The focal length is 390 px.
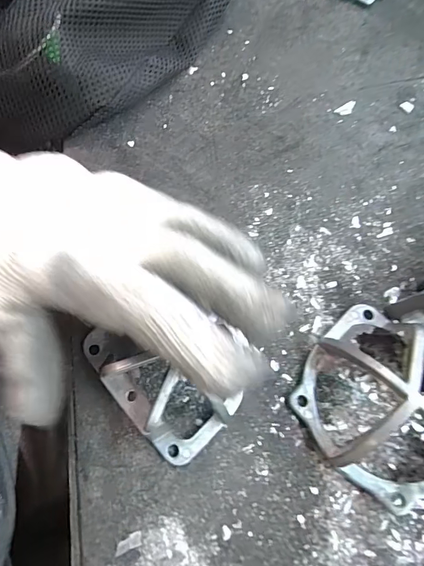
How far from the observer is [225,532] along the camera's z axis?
0.711ft

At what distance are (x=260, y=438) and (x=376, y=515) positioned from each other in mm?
62

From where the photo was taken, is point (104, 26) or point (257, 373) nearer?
point (257, 373)

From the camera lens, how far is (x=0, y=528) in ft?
0.97

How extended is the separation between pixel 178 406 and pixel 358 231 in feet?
0.51

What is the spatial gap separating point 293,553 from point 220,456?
51 mm

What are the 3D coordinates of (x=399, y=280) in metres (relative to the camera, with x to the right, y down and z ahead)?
(0.113, -0.005, 0.256)

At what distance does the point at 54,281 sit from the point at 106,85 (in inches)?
6.15

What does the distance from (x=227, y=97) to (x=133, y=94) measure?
73 mm

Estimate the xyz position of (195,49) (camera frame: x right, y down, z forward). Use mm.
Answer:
(-12, -188, 286)

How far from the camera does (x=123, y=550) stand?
20.9 cm

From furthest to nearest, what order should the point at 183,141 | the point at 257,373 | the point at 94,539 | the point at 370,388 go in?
the point at 183,141 → the point at 370,388 → the point at 94,539 → the point at 257,373

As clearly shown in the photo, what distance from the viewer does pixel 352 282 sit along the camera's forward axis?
0.25m

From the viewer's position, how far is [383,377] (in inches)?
7.86

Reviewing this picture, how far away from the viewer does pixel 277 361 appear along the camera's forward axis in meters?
0.24

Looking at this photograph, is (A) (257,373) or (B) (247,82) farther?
(B) (247,82)

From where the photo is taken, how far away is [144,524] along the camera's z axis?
0.697ft

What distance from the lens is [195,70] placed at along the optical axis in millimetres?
283

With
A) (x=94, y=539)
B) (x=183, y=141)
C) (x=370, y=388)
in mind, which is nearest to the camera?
(x=94, y=539)

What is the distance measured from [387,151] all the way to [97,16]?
0.736ft

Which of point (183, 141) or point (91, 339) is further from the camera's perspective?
point (183, 141)

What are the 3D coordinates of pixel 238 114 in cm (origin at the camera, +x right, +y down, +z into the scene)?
(2.0, -12.7, 27.7)

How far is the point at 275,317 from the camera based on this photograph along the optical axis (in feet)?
0.60
